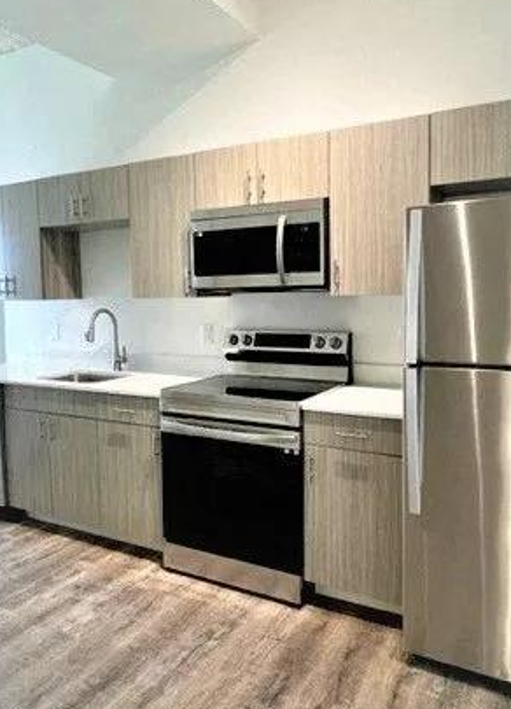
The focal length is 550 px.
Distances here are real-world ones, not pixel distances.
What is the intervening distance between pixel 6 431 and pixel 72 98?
2.24 metres

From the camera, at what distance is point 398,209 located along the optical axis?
2368 millimetres

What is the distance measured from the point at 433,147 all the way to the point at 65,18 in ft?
6.14

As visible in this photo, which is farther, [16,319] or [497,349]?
[16,319]

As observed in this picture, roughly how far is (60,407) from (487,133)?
8.46ft

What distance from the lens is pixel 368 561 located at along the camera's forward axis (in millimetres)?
2336

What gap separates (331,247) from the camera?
2.55 m

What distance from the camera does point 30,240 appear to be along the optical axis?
11.8 ft

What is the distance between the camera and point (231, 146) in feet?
9.60

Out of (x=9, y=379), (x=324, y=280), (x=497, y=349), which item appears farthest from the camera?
(x=9, y=379)

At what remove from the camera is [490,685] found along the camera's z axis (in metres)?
2.02

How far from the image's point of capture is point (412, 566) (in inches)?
81.4

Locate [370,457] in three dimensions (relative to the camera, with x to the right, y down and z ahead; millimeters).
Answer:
(479, 425, 2289)

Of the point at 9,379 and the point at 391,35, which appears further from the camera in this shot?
the point at 9,379

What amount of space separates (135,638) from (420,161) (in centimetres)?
234

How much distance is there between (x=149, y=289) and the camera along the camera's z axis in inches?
124

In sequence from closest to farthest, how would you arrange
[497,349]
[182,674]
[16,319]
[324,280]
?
[497,349]
[182,674]
[324,280]
[16,319]

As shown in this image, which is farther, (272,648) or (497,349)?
(272,648)

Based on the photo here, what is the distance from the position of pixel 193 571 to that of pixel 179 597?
0.53ft

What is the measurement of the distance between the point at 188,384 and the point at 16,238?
66.6 inches

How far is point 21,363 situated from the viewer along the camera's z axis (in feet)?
13.6

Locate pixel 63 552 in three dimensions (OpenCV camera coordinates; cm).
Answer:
(-107, 110, 318)

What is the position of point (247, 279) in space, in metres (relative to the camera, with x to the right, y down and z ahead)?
(-0.04, -0.38, 2.75)
